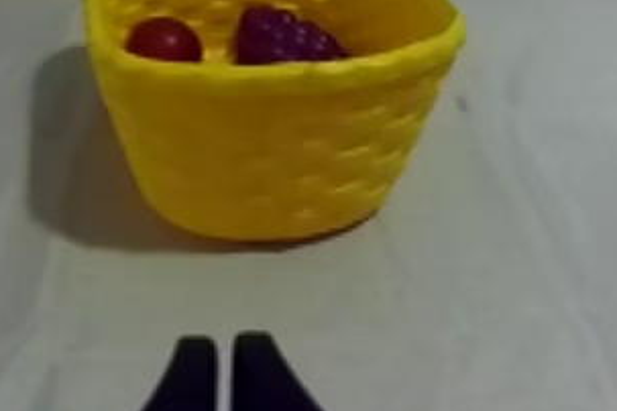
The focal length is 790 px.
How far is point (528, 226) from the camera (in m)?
0.395
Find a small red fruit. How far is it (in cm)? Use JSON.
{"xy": [174, 39], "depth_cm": 50.6}
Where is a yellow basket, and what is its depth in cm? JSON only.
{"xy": [269, 145], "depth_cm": 35.1}
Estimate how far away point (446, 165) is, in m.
0.443
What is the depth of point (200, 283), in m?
0.381
